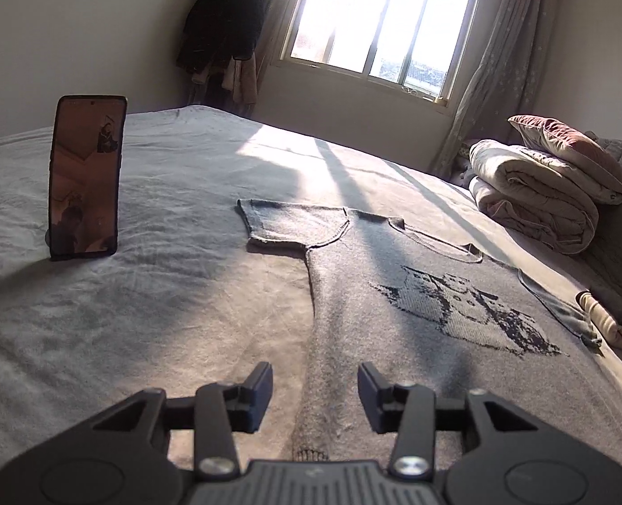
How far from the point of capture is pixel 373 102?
7.938ft

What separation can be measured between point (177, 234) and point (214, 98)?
244.8 centimetres

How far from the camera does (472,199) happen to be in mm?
1323

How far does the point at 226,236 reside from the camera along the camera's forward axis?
387 millimetres

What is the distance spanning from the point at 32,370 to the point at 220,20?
2.58 metres

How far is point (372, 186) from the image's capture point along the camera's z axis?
0.88 meters

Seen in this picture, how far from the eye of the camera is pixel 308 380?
219 mm

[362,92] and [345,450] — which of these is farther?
[362,92]

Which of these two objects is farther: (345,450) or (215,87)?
(215,87)

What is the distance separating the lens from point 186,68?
6.959 ft

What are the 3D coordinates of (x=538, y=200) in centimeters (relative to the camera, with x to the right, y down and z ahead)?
(81.7, -21.3, 99.2)

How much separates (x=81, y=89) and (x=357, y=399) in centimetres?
195.3

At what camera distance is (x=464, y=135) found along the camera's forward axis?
2.20 metres

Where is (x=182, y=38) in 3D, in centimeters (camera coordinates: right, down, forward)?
(-94.9, -164.8, 199.6)

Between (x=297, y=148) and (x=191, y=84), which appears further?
(x=191, y=84)

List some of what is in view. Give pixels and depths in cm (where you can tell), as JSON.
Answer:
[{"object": "window", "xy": [380, 25]}, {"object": "rolled duvet", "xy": [537, 194], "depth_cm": 98.9}, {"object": "phone", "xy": [85, 176], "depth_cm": 26.6}, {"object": "grey bedspread", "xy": [140, 288], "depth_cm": 25.6}, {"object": "grey knit T-shirt", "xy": [407, 288], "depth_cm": 37.7}]

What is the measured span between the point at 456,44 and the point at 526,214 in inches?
79.58

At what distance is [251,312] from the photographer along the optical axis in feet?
0.88
